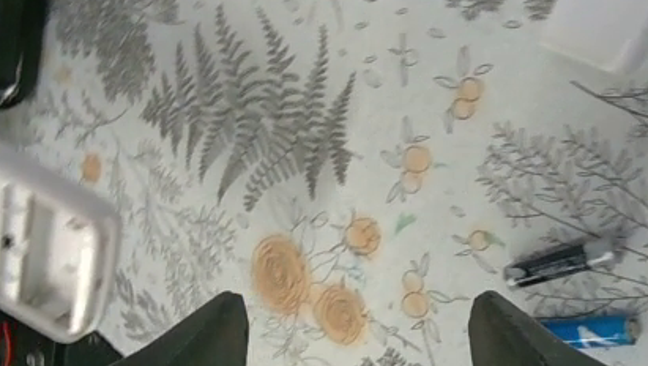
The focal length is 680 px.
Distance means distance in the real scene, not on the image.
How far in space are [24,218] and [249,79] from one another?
6.15 inches

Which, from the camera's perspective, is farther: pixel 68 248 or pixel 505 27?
pixel 505 27

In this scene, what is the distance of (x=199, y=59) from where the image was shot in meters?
0.37

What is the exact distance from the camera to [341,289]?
0.31 m

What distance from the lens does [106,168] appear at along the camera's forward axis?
432mm

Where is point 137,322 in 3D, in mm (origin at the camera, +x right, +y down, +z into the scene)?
(-113, 86, 418)

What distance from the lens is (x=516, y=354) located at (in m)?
0.10

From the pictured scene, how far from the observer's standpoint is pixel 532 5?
0.805 feet

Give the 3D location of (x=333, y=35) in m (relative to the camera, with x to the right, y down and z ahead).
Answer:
(0.005, -0.065, 0.307)

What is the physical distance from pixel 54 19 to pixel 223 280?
22.3cm

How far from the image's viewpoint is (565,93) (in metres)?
0.24

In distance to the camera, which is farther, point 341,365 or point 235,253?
point 235,253

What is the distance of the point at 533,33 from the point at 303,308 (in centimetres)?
16.4

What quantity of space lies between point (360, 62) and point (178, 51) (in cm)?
12.6

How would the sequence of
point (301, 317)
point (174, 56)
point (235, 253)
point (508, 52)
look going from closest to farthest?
1. point (508, 52)
2. point (301, 317)
3. point (235, 253)
4. point (174, 56)

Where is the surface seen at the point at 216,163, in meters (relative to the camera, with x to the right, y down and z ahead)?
(-0.056, -0.010, 0.363)

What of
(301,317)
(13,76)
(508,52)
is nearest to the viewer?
(508,52)

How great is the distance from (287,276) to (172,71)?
5.31 inches

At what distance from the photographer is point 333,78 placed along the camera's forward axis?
12.14 inches

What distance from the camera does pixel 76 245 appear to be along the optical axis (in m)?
0.21

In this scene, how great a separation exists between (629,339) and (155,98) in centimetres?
28.3

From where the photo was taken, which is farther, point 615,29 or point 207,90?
point 207,90

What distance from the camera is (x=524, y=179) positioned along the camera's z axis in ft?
0.82
